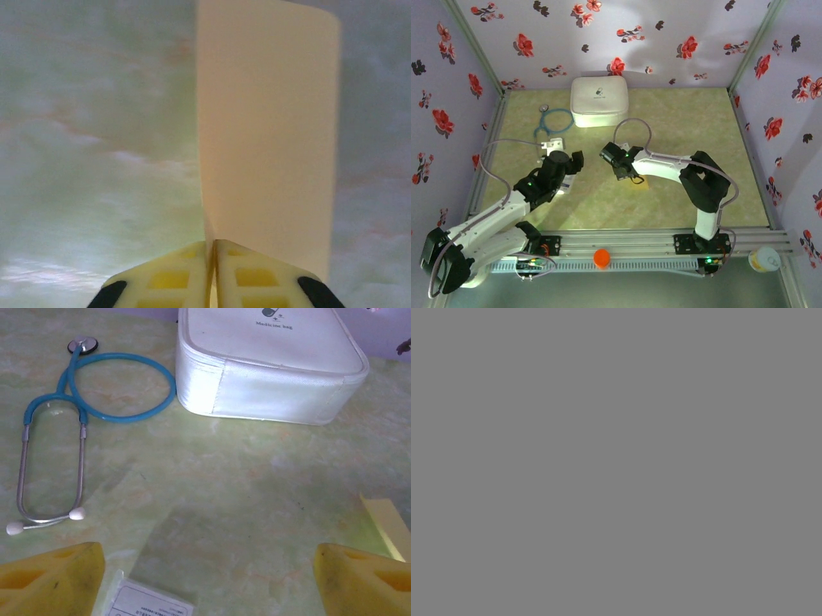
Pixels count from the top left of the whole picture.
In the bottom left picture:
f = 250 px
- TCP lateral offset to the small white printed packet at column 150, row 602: left 4.8 cm
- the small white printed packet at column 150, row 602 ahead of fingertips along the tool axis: 5.7 cm
